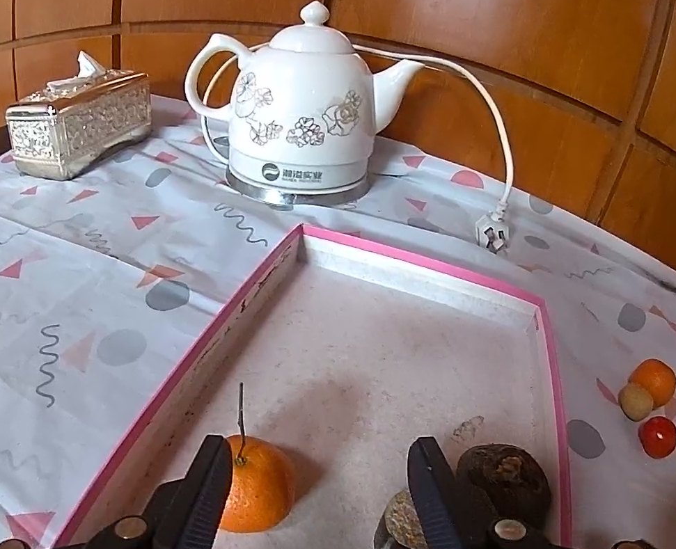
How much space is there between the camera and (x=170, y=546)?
6.3 cm

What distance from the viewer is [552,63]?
404 millimetres

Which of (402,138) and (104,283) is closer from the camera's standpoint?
(104,283)

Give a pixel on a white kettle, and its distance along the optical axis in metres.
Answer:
(301, 119), 0.362 metres

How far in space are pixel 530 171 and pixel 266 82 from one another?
322mm

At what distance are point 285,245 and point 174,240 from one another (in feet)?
0.332

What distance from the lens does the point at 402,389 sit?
0.755ft

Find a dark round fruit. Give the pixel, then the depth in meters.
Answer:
(506,476), 0.161 meters

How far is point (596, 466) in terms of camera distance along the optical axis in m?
0.203

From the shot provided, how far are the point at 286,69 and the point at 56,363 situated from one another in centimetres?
30.1

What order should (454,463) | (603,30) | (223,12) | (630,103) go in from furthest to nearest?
(223,12) → (630,103) → (603,30) → (454,463)

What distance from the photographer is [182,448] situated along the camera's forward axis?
0.578ft

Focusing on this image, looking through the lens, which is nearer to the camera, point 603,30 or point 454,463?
point 454,463

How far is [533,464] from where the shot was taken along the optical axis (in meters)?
0.170

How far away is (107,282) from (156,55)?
49.3 cm

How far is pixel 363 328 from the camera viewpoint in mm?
268

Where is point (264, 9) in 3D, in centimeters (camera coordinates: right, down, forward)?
(-9.2, -36.3, 49.3)

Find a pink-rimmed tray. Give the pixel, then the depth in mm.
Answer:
(427, 264), 301 mm

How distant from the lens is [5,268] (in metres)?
0.273

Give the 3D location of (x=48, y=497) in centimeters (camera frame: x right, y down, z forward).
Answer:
(-13.1, 9.6, 14.0)

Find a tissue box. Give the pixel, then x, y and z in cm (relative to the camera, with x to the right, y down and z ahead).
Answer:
(78, 122), at (-29.0, -18.4, 40.2)
